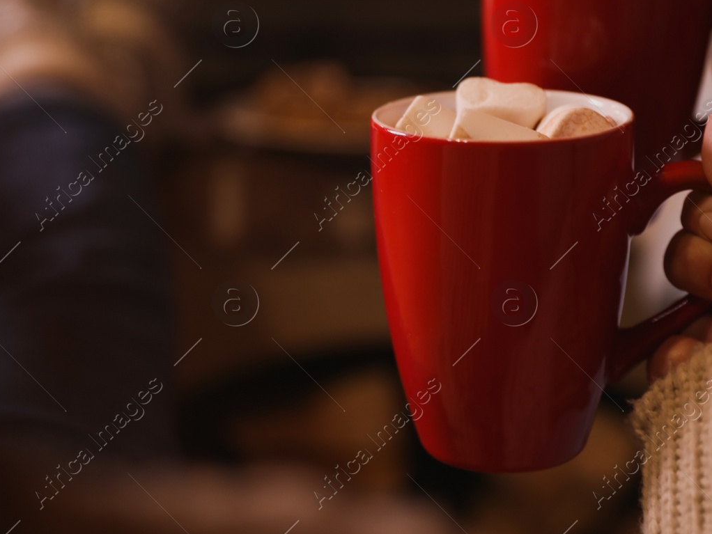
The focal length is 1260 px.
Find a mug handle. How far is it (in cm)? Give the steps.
Location: (680, 310)
Edges: (625, 374), (680, 162)
Span in pixels = √((680 − 625)² + (374 − 162)²) = 219 px
Physical span ≈ 6.7 cm
Depth = focal length × physical span ÷ span in pixels = 1260 × 6.7 ÷ 219 = 38.5 cm
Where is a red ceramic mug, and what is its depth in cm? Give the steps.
Location: (515, 282)
Edges: (502, 468), (549, 91)
Span in pixels = √((549 − 502)² + (468 − 91)²) = 380 px
Physical span ≈ 11.0 cm
Depth = focal length × physical span ÷ span in pixels = 1260 × 11.0 ÷ 380 = 36.5 cm
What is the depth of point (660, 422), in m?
0.37
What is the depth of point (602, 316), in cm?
37.4
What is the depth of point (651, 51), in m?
0.40
